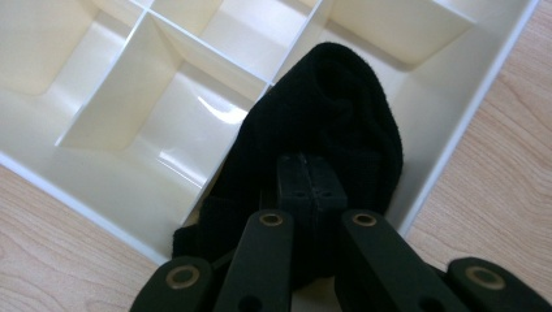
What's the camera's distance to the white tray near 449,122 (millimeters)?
It's 85 millimeters away.
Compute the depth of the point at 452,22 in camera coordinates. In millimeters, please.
The point at 452,22 sits about 115 millimeters away.
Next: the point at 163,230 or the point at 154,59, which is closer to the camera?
The point at 163,230 is the nearer one.
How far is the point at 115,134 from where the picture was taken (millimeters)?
136 millimeters or so.
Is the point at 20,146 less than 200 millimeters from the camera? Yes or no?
Yes
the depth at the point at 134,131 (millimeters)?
152 millimeters from the camera.
